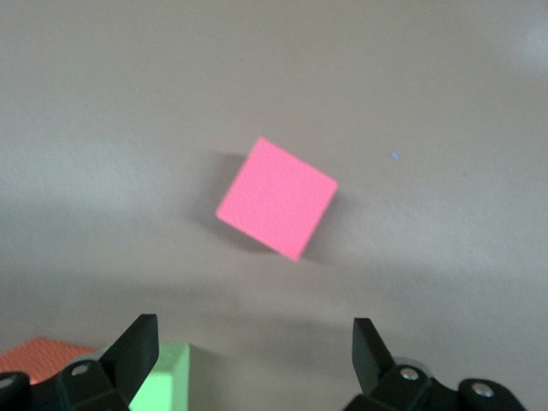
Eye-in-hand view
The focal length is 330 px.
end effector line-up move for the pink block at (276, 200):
Right 1 cm, then up 6 cm
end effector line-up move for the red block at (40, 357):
Left 15 cm, then down 5 cm
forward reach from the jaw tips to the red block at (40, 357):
6 cm
